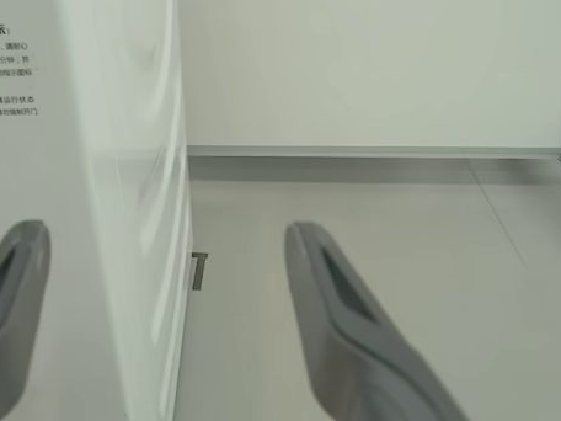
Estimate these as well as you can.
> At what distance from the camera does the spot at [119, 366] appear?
38.2 cm
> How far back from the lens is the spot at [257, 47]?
93.8 cm
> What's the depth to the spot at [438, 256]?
93.7 cm
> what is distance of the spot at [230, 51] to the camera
93.6 cm
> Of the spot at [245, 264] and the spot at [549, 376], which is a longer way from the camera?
the spot at [245, 264]
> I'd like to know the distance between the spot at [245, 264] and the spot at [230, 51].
32.9 cm
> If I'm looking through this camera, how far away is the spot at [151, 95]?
52.2 cm
